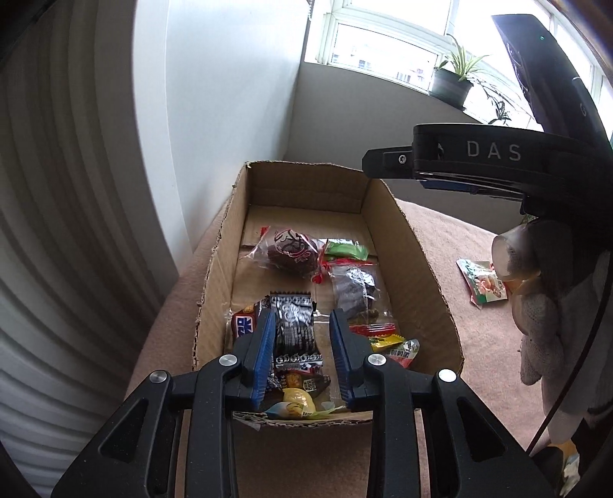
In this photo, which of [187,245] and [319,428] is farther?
[187,245]

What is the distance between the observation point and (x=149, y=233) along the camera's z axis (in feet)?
0.55

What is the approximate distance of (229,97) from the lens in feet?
0.74

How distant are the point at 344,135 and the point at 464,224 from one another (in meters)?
0.49

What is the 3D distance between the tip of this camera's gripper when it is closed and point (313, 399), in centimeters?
6.8

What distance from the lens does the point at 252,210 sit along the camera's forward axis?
281 millimetres

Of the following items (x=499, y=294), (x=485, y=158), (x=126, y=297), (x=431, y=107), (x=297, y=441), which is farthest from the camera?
(x=431, y=107)

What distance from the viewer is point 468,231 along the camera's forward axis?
344 mm

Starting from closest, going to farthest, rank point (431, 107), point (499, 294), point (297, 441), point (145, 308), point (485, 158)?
point (485, 158), point (297, 441), point (499, 294), point (145, 308), point (431, 107)

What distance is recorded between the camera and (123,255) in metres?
0.20

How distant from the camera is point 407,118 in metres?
0.60

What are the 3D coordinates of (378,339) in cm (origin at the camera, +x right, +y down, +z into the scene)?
(6.0, 6.8, 17.1)

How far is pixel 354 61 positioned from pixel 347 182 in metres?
0.94

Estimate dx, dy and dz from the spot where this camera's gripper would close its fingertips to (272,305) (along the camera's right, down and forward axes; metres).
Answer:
(-0.020, 0.000, 0.027)

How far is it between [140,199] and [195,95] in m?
0.10

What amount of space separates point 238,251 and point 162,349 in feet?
0.39

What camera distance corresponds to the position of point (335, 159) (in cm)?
74.8

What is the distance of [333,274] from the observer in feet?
0.67

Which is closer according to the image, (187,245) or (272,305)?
(272,305)

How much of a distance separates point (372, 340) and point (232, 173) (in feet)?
0.94

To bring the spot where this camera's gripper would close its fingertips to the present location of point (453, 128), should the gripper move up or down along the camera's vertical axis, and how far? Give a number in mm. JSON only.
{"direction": "up", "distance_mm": 83}

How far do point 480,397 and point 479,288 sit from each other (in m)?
0.15

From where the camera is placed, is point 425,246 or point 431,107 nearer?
point 425,246

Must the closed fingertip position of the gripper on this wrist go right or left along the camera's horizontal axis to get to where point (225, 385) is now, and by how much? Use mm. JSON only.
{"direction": "left", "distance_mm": 26}

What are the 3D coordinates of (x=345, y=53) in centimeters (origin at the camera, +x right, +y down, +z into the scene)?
(19.5, -90.9, 76.6)

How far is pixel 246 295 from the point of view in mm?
202

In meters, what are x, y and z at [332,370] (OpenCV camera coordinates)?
(0.022, 0.087, 0.160)
